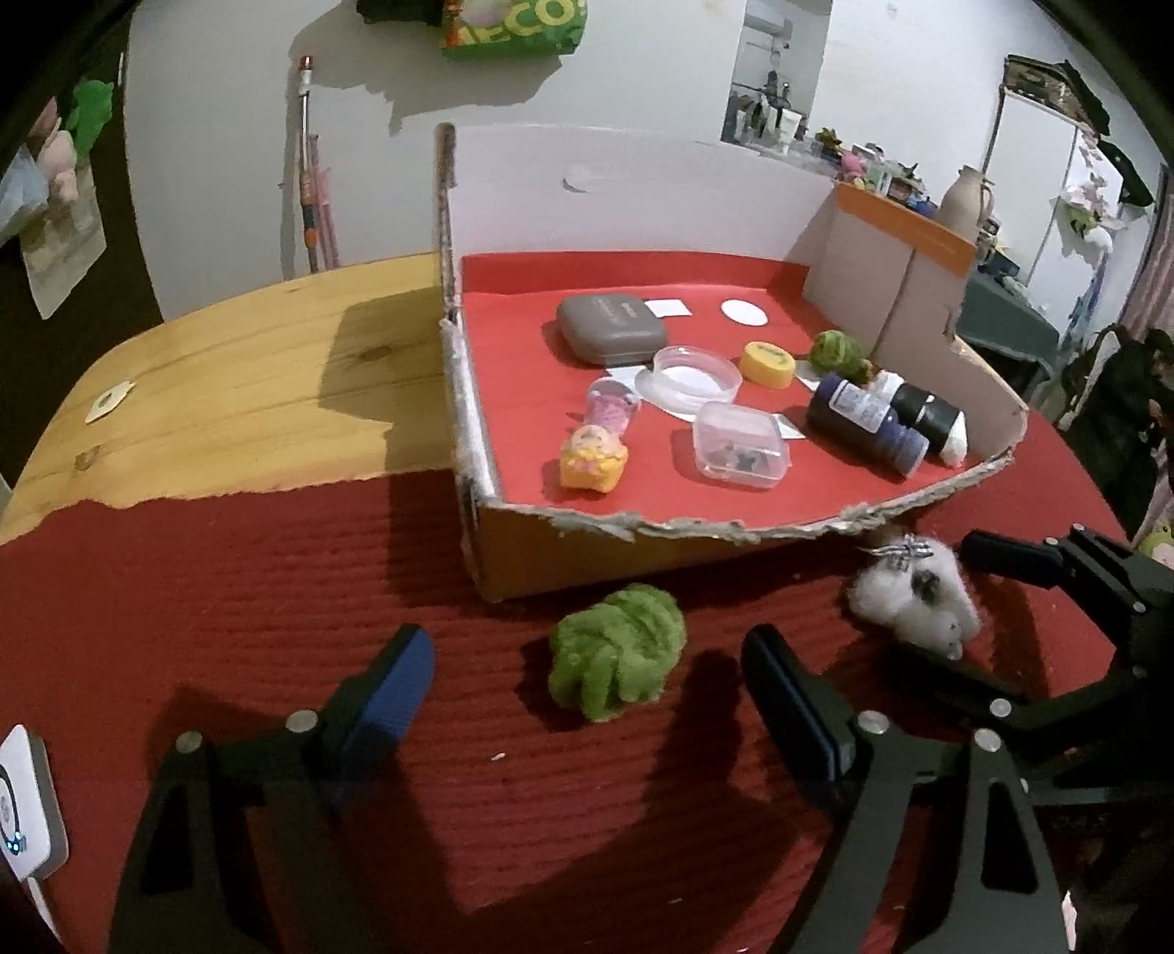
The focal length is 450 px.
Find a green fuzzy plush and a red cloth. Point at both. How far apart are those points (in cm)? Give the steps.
Green fuzzy plush: at (617, 650), depth ≈ 9.7 cm
Red cloth: at (569, 806), depth ≈ 9.4 cm
Difference across the image ≈ 4.3 cm
Depth difference = 9.7 - 9.4 = 0.3 cm
Total distance = √(difference across the image² + depth difference²) = √(4.3² + 0.3²) = 4.3 cm
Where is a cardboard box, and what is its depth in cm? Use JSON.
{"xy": [548, 197], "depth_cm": 21.2}
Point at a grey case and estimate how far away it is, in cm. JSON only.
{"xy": [605, 329], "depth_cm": 19.6}
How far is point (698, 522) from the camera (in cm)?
9.8
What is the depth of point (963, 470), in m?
0.18
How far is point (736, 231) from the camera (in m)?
0.26
